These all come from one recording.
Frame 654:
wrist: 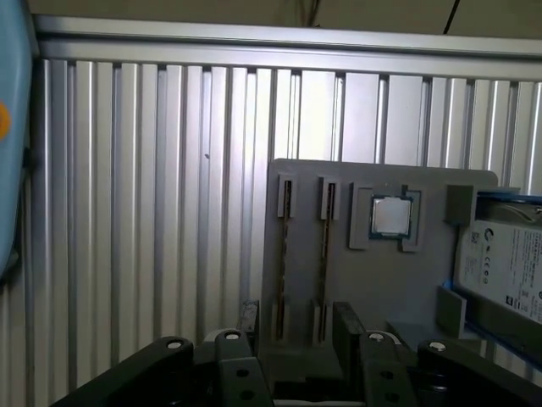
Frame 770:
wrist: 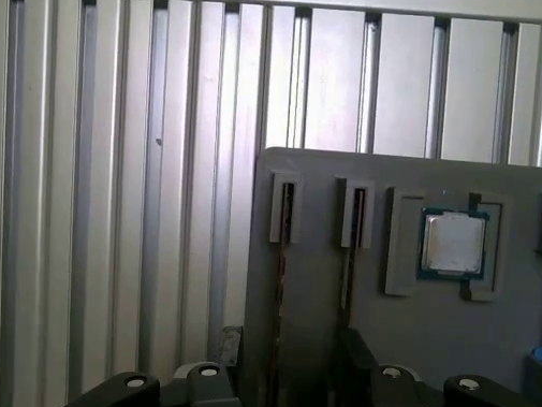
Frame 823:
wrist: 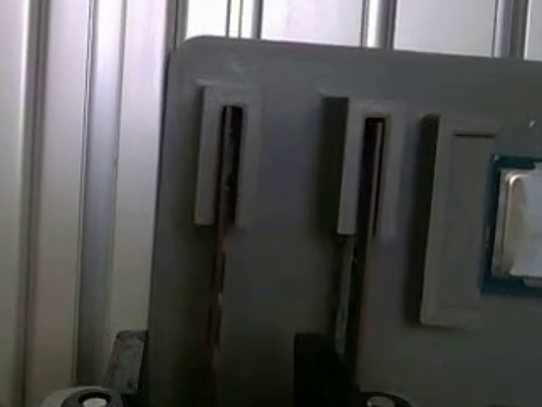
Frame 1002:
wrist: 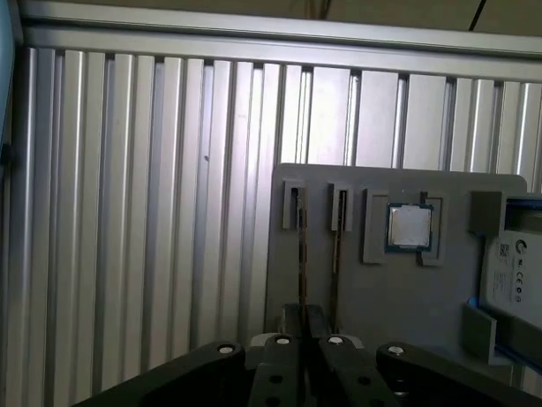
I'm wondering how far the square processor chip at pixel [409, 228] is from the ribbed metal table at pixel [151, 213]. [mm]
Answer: 203 millimetres
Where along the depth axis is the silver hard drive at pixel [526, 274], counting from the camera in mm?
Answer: 227 millimetres
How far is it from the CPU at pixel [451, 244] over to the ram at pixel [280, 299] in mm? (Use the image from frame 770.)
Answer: 95 millimetres
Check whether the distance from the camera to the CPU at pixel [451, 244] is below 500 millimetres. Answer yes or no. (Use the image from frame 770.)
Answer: yes
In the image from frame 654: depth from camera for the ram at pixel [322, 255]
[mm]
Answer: 299 millimetres
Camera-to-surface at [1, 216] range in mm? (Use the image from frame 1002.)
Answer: 284 millimetres
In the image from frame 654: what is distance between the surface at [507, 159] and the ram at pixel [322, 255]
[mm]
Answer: 189 millimetres
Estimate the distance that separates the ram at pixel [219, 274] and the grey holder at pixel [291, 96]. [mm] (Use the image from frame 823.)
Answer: 54 millimetres
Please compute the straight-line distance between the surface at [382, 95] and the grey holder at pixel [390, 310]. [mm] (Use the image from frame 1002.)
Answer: 174 millimetres
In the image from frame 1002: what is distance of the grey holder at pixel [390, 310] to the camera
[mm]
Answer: 279 millimetres
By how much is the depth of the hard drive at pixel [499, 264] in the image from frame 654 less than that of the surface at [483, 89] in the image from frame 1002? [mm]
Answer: 38 millimetres
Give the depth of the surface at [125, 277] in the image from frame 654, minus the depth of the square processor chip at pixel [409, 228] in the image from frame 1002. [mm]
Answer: 41 millimetres
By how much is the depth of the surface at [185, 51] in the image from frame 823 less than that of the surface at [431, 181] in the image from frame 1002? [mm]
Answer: 93 millimetres
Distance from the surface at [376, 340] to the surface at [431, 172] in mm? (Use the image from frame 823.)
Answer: 50 millimetres
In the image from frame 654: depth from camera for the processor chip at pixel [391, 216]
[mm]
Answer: 285 millimetres
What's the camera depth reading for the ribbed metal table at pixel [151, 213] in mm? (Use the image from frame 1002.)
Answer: 284 millimetres
